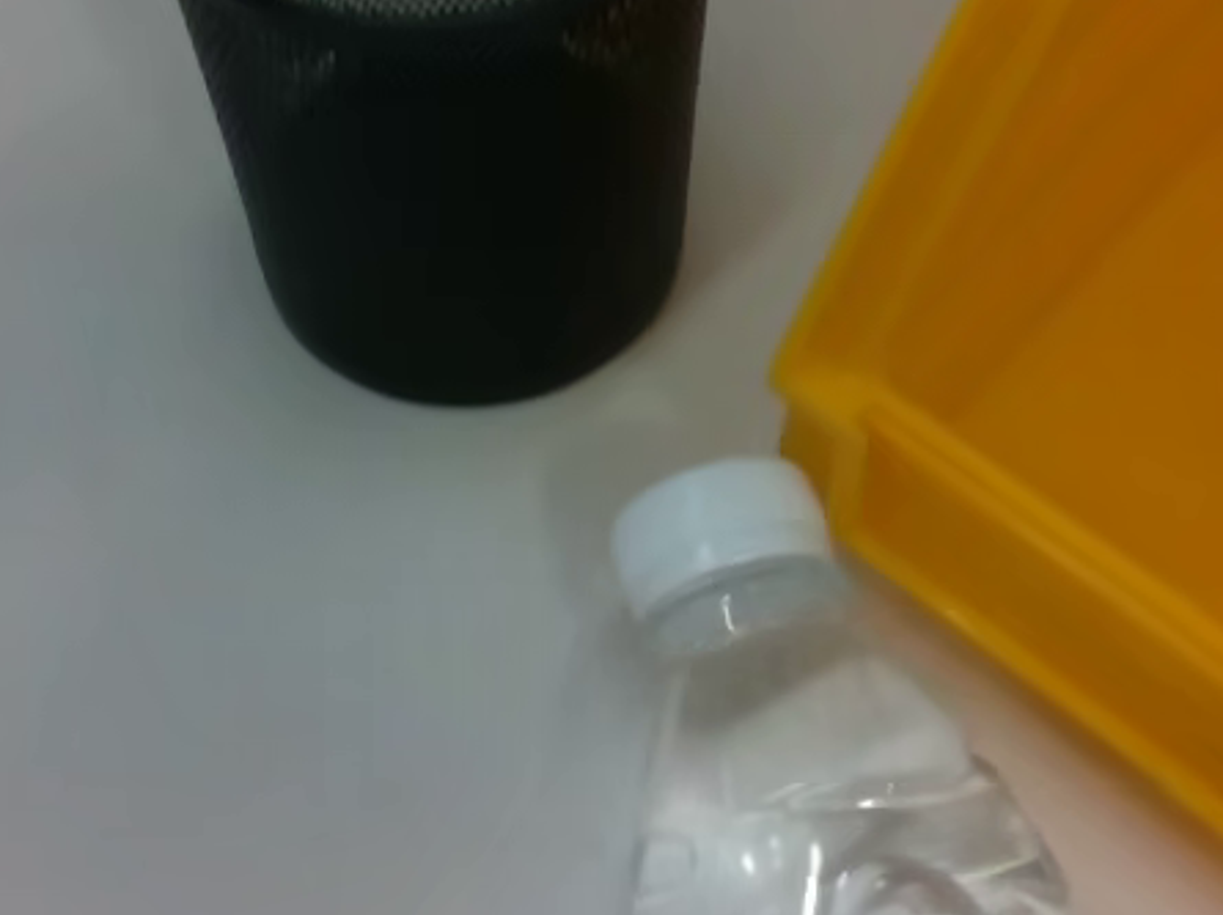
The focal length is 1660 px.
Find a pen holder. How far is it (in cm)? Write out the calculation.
Location: (435, 147)
Endpoints: (202, 70), (699, 70)
Span in the image = 699 - 202 = 497 px
Physical span ≈ 7.3 cm
Distance = focal length * physical span / span in the image = 1660 * 7.3 / 497 = 24.4 cm
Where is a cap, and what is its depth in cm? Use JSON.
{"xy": [724, 545], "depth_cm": 23.4}
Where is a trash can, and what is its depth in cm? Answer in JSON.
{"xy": [1166, 342], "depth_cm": 29.6}
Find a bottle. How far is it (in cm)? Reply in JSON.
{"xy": [861, 872], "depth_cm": 23.5}
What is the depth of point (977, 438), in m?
0.288
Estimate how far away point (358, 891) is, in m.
0.253
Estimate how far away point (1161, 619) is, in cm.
21.8
